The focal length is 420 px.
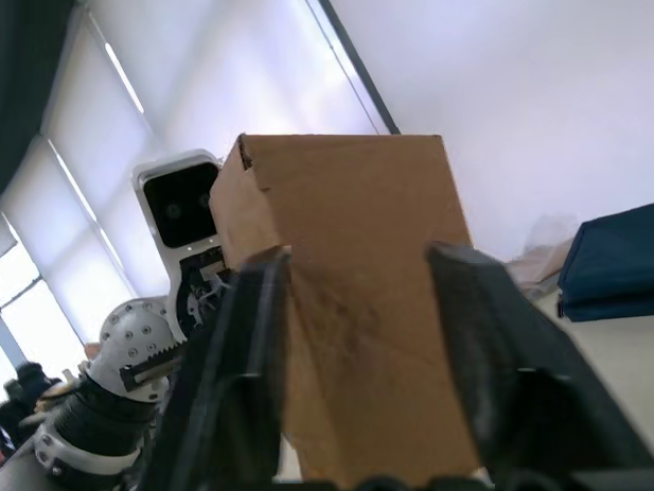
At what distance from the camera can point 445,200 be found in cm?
12.9

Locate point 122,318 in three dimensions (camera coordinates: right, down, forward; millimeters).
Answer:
(-130, 47, 262)

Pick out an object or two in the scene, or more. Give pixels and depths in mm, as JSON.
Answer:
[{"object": "box", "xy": [357, 267], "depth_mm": 121}]

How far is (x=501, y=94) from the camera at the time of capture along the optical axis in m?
0.792

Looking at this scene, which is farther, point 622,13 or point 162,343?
point 622,13

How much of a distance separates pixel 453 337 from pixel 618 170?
2.586 feet

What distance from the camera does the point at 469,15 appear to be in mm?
794

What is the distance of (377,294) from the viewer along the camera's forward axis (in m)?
0.123

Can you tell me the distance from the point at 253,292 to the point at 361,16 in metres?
1.002

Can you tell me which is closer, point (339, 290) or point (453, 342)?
point (453, 342)

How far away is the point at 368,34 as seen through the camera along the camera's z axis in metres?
0.925

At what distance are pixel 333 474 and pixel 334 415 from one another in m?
0.016

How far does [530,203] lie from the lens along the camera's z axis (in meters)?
0.801

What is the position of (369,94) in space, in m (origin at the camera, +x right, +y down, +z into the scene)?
(0.098, -0.346, 0.951)

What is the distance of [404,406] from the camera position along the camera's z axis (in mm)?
107

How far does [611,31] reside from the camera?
0.631 meters

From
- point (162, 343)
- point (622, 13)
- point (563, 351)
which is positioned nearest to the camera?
point (563, 351)

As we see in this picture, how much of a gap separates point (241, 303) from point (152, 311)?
0.691 feet
